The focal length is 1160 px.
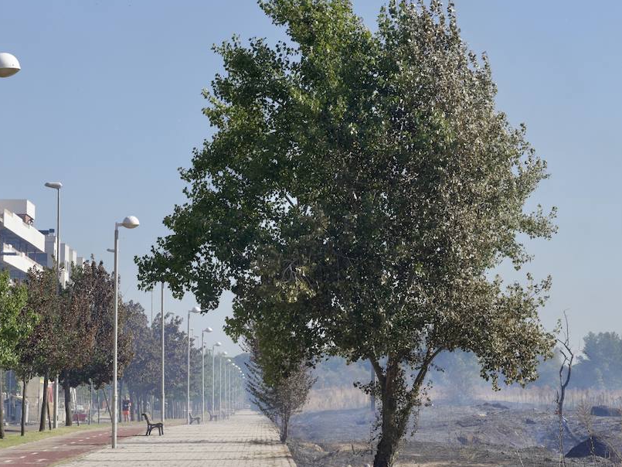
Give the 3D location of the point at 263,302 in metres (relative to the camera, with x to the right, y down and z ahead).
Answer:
(-1.03, 1.49, 24.98)

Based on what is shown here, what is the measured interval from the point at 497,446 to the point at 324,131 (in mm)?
36750

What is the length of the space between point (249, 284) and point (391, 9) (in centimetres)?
670

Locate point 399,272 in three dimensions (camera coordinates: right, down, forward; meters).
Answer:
(1.78, 0.79, 23.55)

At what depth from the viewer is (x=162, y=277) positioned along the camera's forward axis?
27.1 m

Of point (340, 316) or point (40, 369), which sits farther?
point (40, 369)

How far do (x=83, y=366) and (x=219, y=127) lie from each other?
3179 cm

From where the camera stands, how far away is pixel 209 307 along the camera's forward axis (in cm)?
2697

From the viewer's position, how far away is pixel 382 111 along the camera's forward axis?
23902 millimetres

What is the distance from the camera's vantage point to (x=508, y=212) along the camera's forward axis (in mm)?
26247

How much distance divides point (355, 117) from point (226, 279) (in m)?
5.01

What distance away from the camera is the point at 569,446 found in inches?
2453

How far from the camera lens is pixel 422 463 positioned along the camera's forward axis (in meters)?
39.8

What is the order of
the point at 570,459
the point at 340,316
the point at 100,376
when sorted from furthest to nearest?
1. the point at 100,376
2. the point at 570,459
3. the point at 340,316

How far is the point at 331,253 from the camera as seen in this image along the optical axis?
2380cm

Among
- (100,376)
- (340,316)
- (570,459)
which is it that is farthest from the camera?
(100,376)

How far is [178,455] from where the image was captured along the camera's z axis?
115ft

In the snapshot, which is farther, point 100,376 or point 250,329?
point 100,376

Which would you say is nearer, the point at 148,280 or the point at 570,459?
the point at 148,280

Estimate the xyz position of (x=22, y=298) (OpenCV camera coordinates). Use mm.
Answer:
(-10290, 2293, 41110)

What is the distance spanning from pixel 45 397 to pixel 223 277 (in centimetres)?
3080

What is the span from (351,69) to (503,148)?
3788mm

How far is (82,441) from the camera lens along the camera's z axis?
4566 centimetres
